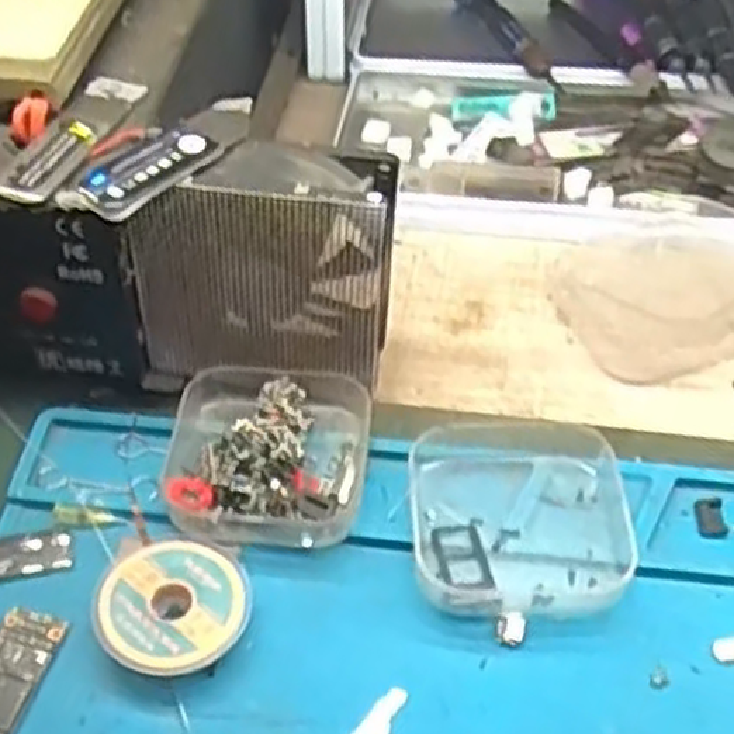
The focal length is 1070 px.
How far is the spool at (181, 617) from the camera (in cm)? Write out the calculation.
Opposite edges: (93, 609), (251, 609)
Physical size: about 4.7 cm
Size in pixels = 251 - 93 = 158 px
Distance from the camera = focal length * physical size / size in pixels = 1070 * 4.7 / 158 = 31.8 cm
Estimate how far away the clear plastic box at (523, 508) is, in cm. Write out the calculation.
Opposite edges: (411, 519), (632, 521)
Physical size: about 6.8 cm
Size in pixels = sqrt((632 - 411)^2 + (521 - 519)^2) = 221 px
Distance from the camera = focal length * physical size / size in pixels = 1070 * 6.8 / 221 = 32.9 cm
